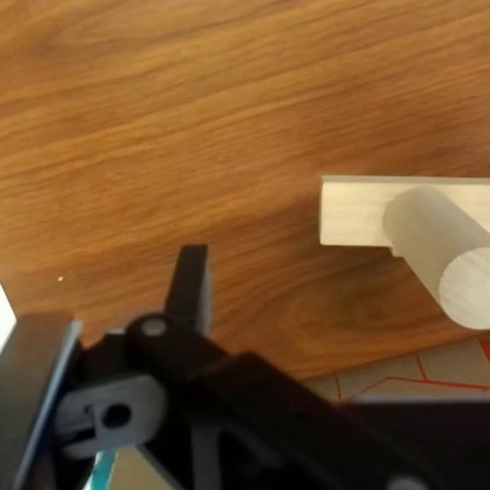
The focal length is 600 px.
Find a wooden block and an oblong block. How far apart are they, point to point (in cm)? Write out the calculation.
Wooden block: pixel (357, 198), depth ≈ 26.0 cm
Oblong block: pixel (473, 273), depth ≈ 20.3 cm
Difference in the image plane ≈ 4.0 cm
Depth difference = 26.0 - 20.3 = 5.7 cm
Total distance = √(difference in the image plane² + depth difference²) = √(4.0² + 5.7²) = 7.0 cm
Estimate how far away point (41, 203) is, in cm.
31.4
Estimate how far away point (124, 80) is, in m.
0.296
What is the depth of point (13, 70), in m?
0.296
